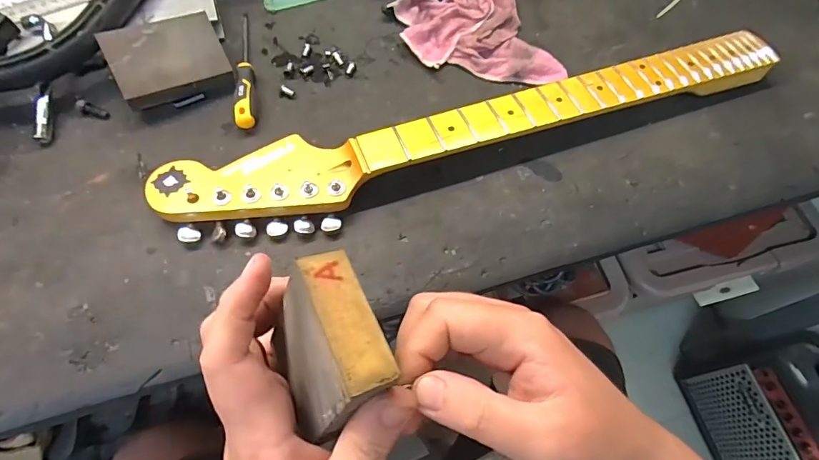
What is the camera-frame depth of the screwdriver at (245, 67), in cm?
45.9
